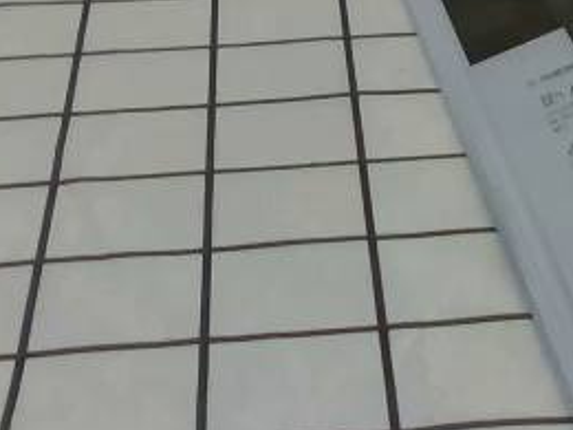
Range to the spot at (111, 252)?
Depth: 42.1 centimetres.
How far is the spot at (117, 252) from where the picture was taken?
It's roughly 42.1 centimetres from the lens.
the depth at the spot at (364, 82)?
Looks like 49.2 centimetres.
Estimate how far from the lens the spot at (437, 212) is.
I'd say 42.2 centimetres.
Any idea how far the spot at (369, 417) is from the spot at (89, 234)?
Around 12.5 centimetres.
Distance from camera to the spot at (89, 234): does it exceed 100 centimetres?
No
